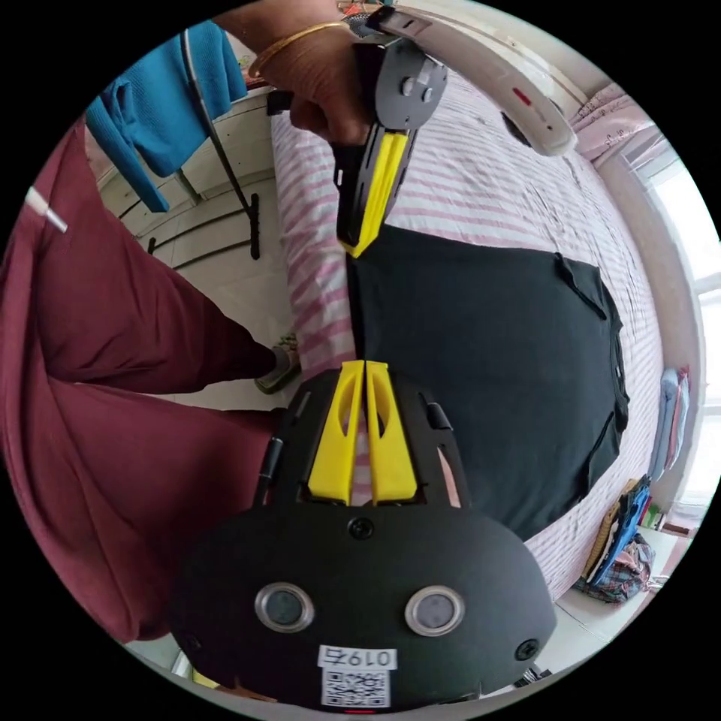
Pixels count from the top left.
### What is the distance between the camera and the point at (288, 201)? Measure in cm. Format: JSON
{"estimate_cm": 23.7}

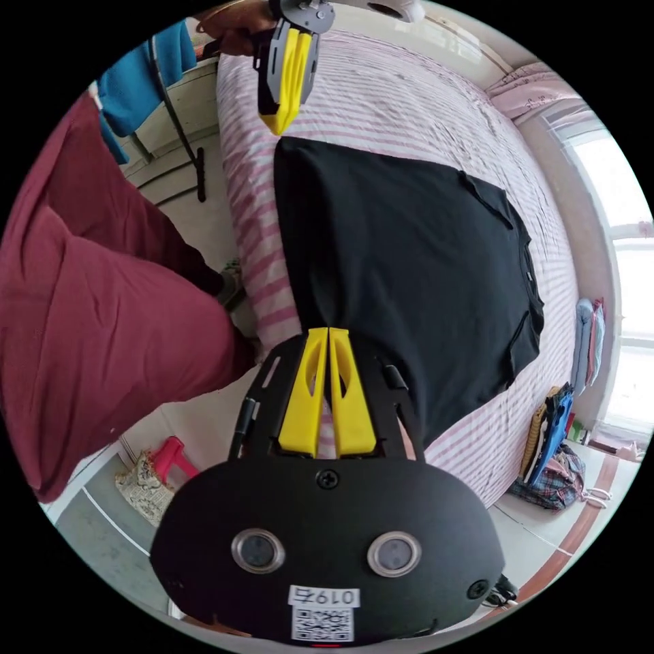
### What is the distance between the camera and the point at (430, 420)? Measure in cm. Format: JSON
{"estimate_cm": 26.0}

